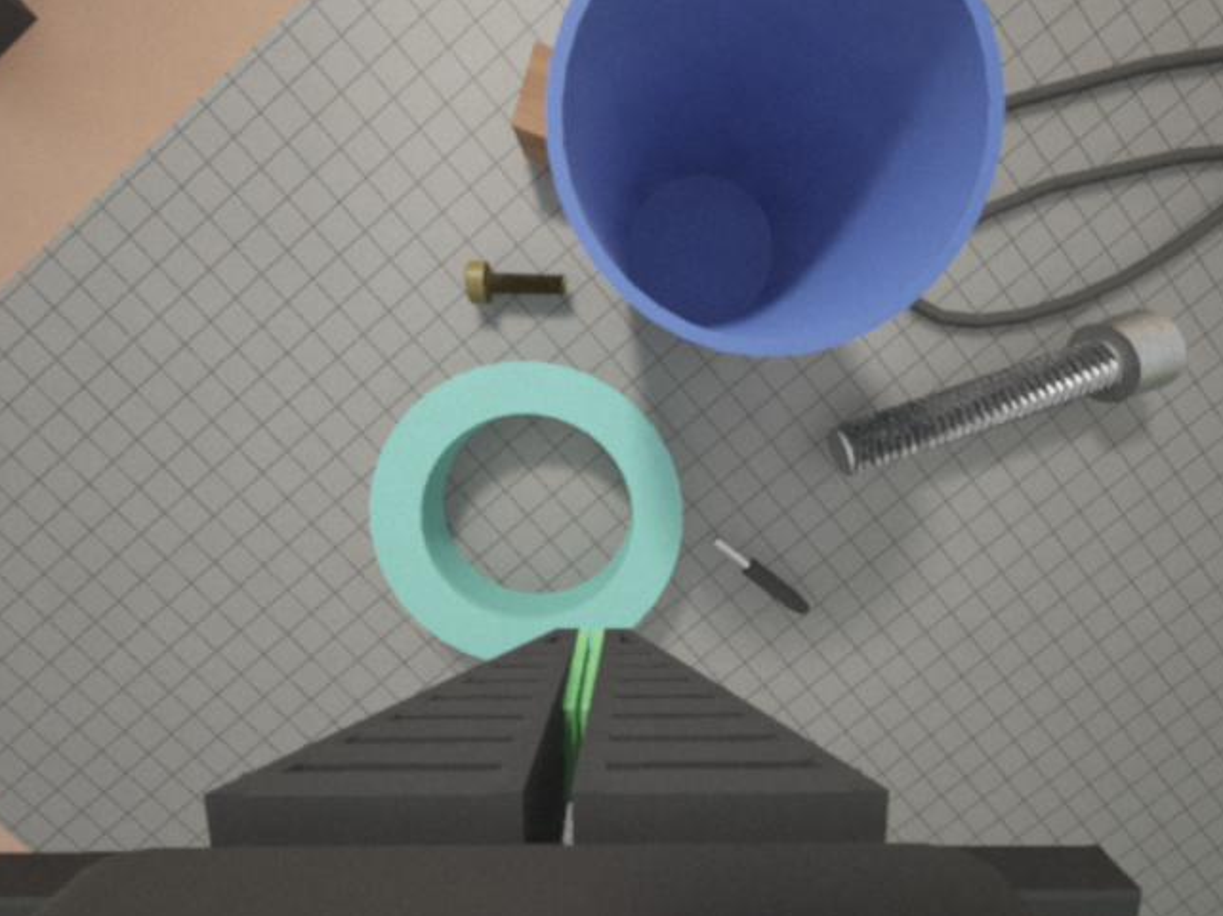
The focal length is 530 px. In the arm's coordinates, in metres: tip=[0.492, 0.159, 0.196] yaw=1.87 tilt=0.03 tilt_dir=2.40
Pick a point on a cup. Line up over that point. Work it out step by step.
Cup: at (773, 128)
Spot straight below the gripper: (607, 530)
Error right in the picture ≈ 0.054 m
Error up in the picture ≈ 0.135 m
Picture right, in the arm's axes = (cos(yaw), sin(yaw)) = (cos(1.87), sin(1.87)) = (-0.295, 0.956)
Picture up, in the arm's axes = (-sin(yaw), cos(yaw)) = (-0.956, -0.295)
Move = error right × picture right + error up × picture up = 0.054 × (-0.295, 0.956) + 0.135 × (-0.956, -0.295) = (-0.145, 0.012) m
New position = tip + move = (0.492, 0.159) + (-0.145, 0.012) = (0.347, 0.171) m
Length of the move = √((-0.145)² + 0.012²) = 0.145 m
Lined up before moving (within 0.02 m)? 0.145 ≥ 0.02, so no
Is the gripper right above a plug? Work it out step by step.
Plug: at (766, 579)
Spot straight below the gripper: (607, 530)
Error right in the picture ≈ 0.064 m
Error up in the picture ≈ -0.019 m
Picture right, in the arm's axes = (cos(yaw), sin(yaw)) = (cos(1.87), sin(1.87)) = (-0.295, 0.956)
Picture up, in the arm's axes = (-sin(yaw), cos(yaw)) = (-0.956, -0.295)
Move = error right × picture right + error up × picture up = 0.064 × (-0.295, 0.956) + (-0.019) × (-0.956, -0.295) = (-0.001, 0.067) m
New position = tip + move = (0.492, 0.159) + (-0.001, 0.067) = (0.491, 0.226) m
Length of the move = √((-0.001)² + 0.067²) = 0.067 m
Lined up (within 0.02 m)? 0.067 ≥ 0.02, so no
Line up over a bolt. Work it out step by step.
Bolt: at (506, 283)
Spot straight below the gripper: (607, 530)
Error right in the picture ≈ -0.034 m
Error up in the picture ≈ 0.096 m
Picture right, in the arm's axes = (cos(yaw), sin(yaw)) = (cos(1.87), sin(1.87)) = (-0.295, 0.956)
Picture up, in the arm's axes = (-sin(yaw), cos(yaw)) = (-0.956, -0.295)
Move = error right × picture right + error up × picture up = -0.034 × (-0.295, 0.956) + 0.096 × (-0.956, -0.295) = (-0.082, -0.061) m
New position = tip + move = (0.492, 0.159) + (-0.082, -0.061) = (0.410, 0.098) m
Length of the move = √((-0.082)² + (-0.061)²) = 0.102 m
Lined up before moving (within 0.02 m)? 0.102 ≥ 0.02, so no
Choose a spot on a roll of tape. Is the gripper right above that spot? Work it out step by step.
Roll of tape: at (432, 548)
Spot straight below the gripper: (607, 530)
Error right in the picture ≈ -0.063 m
Error up in the picture ≈ 0.000 m
Picture right, in the arm's axes = (cos(yaw), sin(yaw)) = (cos(1.87), sin(1.87)) = (-0.295, 0.956)
Picture up, in the arm's axes = (-sin(yaw), cos(yaw)) = (-0.956, -0.295)
Move = error right × picture right + error up × picture up = -0.063 × (-0.295, 0.956) + 0.000 × (-0.956, -0.295) = (0.019, -0.060) m
New position = tip + move = (0.492, 0.159) + (0.019, -0.060) = (0.511, 0.099) m
Length of the move = √(0.019² + (-0.060)²) = 0.063 m
Lined up (within 0.02 m)? 0.063 ≥ 0.02, so no
